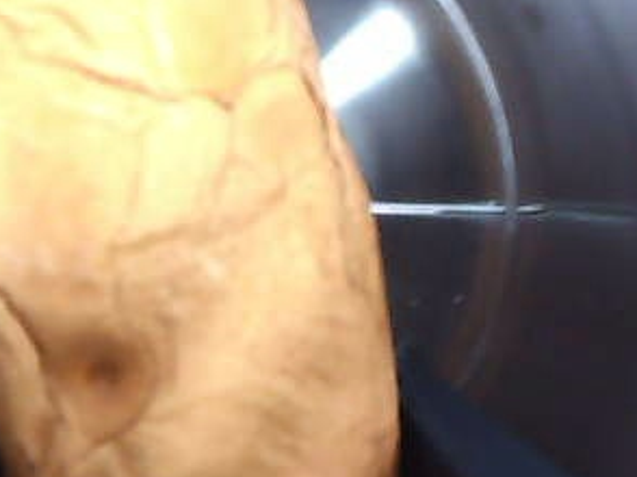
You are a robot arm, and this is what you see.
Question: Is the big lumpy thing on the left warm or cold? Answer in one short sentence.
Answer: I can't tell its temperature from a photo.

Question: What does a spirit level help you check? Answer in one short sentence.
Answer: It helps you check whether a surface is perfectly horizontal or vertical.

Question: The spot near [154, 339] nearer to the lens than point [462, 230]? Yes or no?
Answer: yes

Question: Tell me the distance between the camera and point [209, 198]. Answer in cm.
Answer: 9.1cm

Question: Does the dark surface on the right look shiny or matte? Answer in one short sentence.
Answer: It looks shiny, with a bright light reflected in it.

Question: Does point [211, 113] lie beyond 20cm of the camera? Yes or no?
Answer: no

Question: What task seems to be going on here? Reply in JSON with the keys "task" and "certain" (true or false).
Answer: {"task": "handling or moving a lumpy, creased object near a dark shiny surface", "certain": false}

